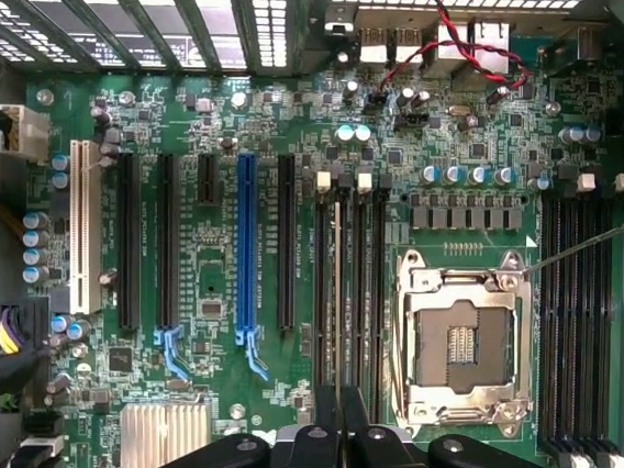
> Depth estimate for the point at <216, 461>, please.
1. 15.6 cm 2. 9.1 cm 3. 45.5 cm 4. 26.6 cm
2. 9.1 cm
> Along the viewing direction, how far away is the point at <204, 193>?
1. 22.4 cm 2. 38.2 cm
1. 22.4 cm
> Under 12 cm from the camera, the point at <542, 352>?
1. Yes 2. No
2. No
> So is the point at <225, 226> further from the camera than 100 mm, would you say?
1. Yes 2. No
1. Yes
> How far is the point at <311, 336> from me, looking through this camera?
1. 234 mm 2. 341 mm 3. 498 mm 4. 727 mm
1. 234 mm
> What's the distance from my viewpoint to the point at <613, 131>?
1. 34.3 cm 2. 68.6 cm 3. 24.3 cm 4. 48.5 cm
3. 24.3 cm
